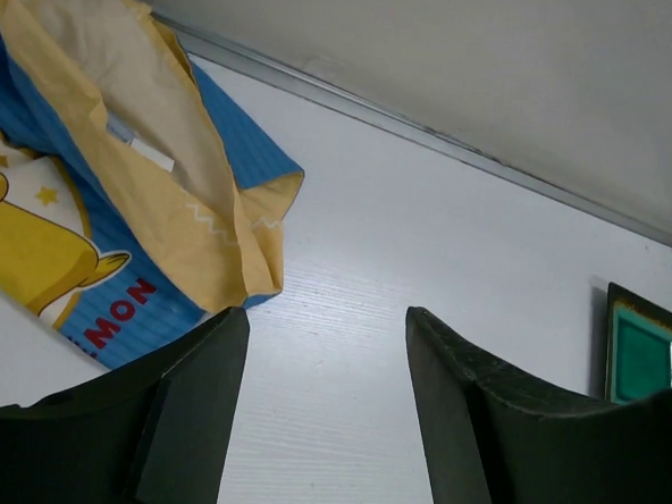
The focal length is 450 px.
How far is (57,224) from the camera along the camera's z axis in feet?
1.256

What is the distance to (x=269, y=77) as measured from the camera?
20.71 inches

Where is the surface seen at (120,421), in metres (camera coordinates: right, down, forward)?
(-0.032, 0.025, 0.065)

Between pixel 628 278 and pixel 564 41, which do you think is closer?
pixel 564 41

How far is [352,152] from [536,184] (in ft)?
1.050

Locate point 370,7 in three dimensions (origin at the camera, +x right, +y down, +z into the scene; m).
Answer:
(0.035, -0.246, 0.451)

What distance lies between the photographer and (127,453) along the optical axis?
6.7 cm

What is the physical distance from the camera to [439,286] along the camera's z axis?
1.800 feet

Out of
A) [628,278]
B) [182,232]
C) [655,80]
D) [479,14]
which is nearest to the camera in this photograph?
[182,232]

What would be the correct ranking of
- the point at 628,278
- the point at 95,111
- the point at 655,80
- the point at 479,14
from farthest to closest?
the point at 628,278, the point at 655,80, the point at 479,14, the point at 95,111

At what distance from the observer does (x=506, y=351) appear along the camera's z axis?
1.837 feet

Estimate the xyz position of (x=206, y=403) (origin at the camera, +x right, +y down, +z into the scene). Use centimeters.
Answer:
(-3.1, 3.6, 10.5)

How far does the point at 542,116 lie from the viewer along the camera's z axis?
571mm

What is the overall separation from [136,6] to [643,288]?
0.816 m

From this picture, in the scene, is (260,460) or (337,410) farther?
(337,410)

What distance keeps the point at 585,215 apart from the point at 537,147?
0.545 ft

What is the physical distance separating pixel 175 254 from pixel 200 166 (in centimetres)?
9.0

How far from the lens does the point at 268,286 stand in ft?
1.317

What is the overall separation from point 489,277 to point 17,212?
0.521 metres

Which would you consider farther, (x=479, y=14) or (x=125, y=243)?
(x=479, y=14)

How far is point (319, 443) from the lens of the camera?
0.436m

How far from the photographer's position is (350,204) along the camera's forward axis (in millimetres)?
525

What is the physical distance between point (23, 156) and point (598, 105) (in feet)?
2.026
